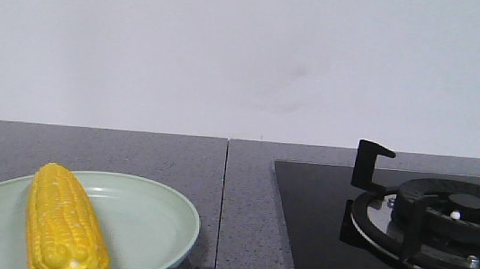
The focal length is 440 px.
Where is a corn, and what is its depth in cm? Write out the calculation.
Pixel: (68, 261)
Edge pixels: (26, 230), (98, 225)
Size in pixels = sqrt((98 - 26)^2 + (230 - 225)^2) = 72 px
Actual size: about 4.7 cm
Depth = focal length * actual size / size in pixels = 440 * 4.7 / 72 = 28.7 cm
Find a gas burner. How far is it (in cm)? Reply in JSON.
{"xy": [421, 223], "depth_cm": 35.1}
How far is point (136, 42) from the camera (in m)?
0.63
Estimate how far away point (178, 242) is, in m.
0.36
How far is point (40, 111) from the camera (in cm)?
68.6
